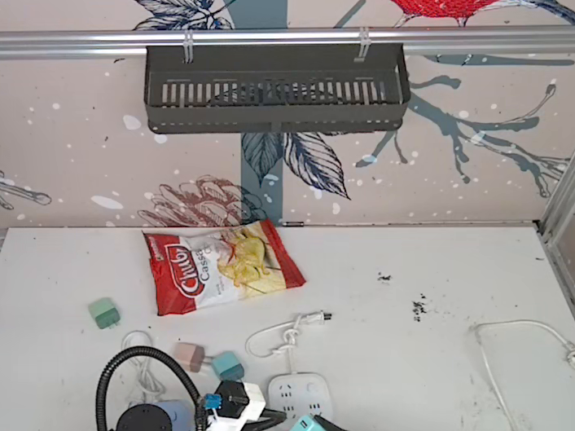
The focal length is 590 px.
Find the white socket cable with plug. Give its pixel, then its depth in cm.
(266, 340), 105.4 cm
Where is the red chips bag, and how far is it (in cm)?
(190, 270), 109.9 cm
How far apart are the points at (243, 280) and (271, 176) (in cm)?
23.4
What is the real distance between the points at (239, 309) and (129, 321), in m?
0.203
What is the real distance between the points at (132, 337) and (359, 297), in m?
0.437
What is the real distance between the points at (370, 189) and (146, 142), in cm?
46.2
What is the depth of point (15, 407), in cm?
98.1
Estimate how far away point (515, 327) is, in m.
1.063
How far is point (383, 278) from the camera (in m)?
1.154
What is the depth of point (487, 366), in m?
0.973
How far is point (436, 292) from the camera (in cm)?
112.9
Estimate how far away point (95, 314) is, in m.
1.081
